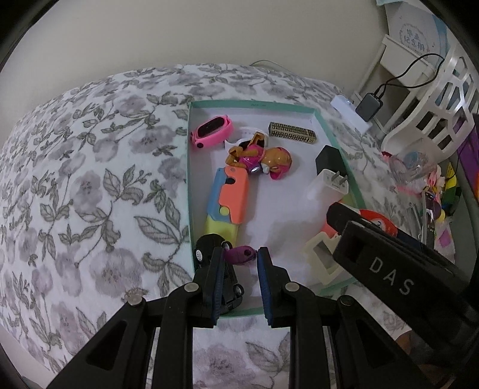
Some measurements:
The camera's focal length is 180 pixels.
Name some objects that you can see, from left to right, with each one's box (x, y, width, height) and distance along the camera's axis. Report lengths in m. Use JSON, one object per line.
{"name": "white storage box", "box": [187, 100, 178, 215], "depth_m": 0.219}
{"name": "pink wristwatch", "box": [191, 115, 43, 33], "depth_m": 0.235}
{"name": "black toy car", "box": [193, 234, 51, 80], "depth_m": 0.154}
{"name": "orange and blue toy", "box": [204, 165, 45, 81], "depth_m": 0.194}
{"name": "brown puppy figurine", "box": [226, 132, 66, 48], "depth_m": 0.210}
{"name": "gold patterned block", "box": [269, 122, 47, 22], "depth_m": 0.266}
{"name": "beige plastic part", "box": [301, 232, 44, 54], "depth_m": 0.169}
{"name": "white power adapter", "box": [306, 169, 43, 36], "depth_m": 0.199}
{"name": "black power adapter", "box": [355, 93, 28, 29], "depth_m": 0.290}

